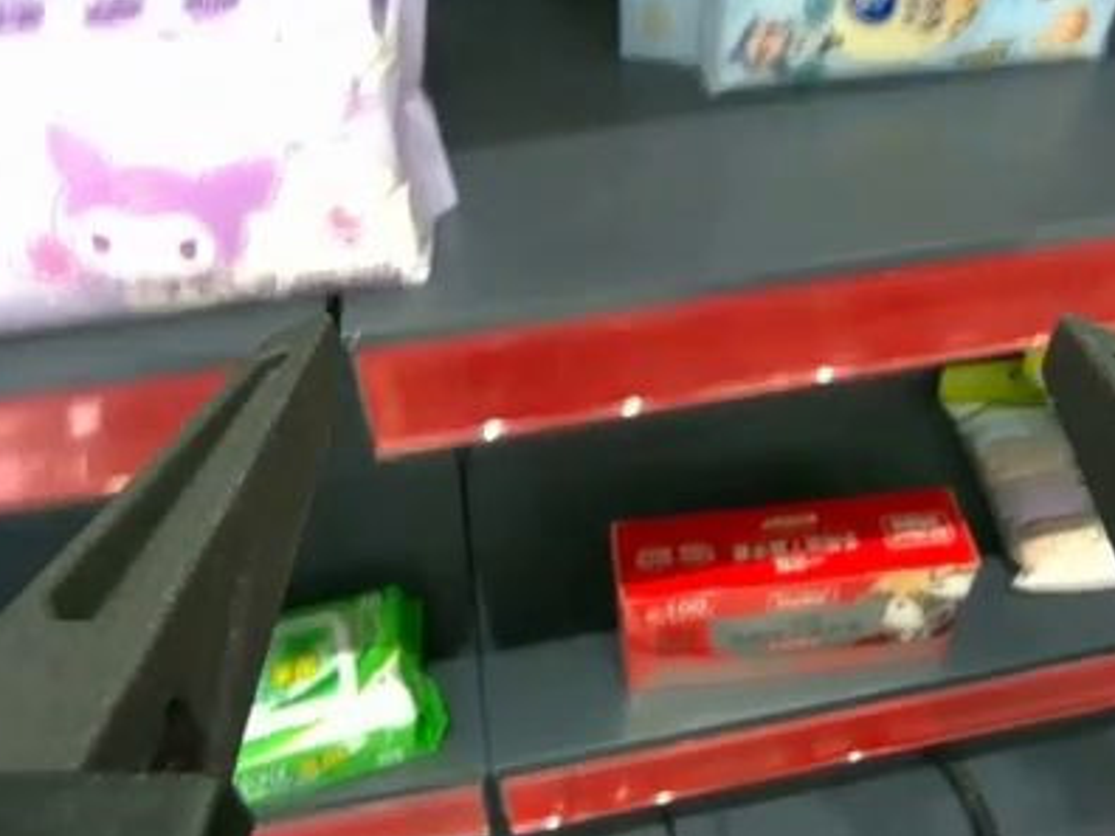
<question>Looking at this photo, what's the depth of the green wipes pack seen at [344, 716]?
A) 616 mm B) 327 mm</question>
<answer>A</answer>
<question>how long is the red box actually, not in the image
A) 235 mm B) 508 mm</question>
<answer>A</answer>
<question>Checking: how far is the red box from my camera right now?
A) 597 mm B) 1877 mm C) 1059 mm</question>
<answer>A</answer>
